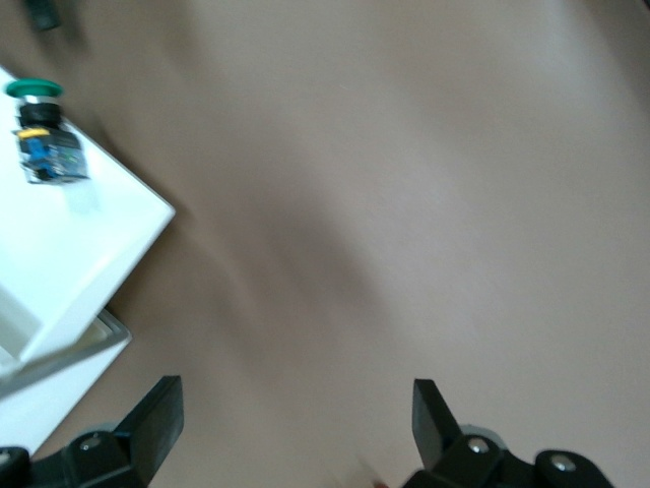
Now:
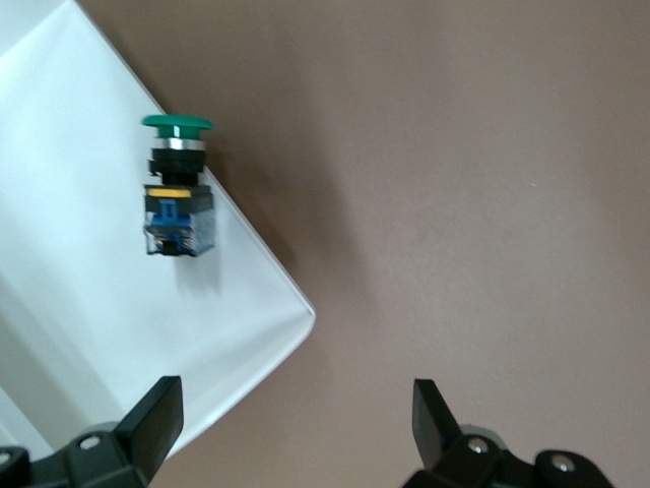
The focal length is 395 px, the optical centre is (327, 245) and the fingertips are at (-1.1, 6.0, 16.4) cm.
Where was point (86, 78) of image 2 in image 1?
out of view
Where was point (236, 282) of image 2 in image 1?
[111, 201]
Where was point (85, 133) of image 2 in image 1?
out of view
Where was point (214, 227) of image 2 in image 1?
[84, 163]
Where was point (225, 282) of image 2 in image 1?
[104, 203]
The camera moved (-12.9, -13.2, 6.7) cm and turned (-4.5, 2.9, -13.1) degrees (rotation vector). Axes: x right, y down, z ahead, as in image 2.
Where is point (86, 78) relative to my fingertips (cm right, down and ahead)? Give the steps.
Same point in image 1: out of view, so can't triangulate
Estimated depth ≈ 26.6 cm
Right of the camera ≈ -16.5 cm
Down from the camera ≈ -11.4 cm
Offset = (right, down, depth) − fingertips = (-16.5, -11.4, 26.6) − (-1.1, 6.0, 16.4) = (-15.4, -17.4, 10.2) cm
If I closed now, would that point be between the fingertips? no
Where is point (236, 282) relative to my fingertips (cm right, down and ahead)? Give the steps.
Same point in image 1: (111, 201)
Lens distortion: small
Without the rotation = (111, 201) rotated by (4.5, -2.9, 13.1) degrees = (101, 115)
Disparity in y = 115 − 282 = -167 px
Pixels from centre = 115 − 245 = -130 px
Depth = (focal length × move down − pixels from centre × move ahead) / disparity = (395 × (-13.2) − (-130) × 6.7) / (-167) = (-5214 − (-871)) / (-167) = -4343 / (-167) = 26.0 cm
Right of the camera = (x − centre x) × depth / focal length = (236 − 327) × 26.0 / 395 = -6.0 cm
Down from the camera = (y − centre y) × depth / focal length = (282 − 245) × 26.0 / 395 = 2.4 cm
Offset = (right, down, depth) − fingertips = (-6.0, 2.4, 26.0) − (-1.1, 6.0, 16.4) = (-4.9, -3.6, 9.6) cm
If I closed now, would that point be between the fingertips? no
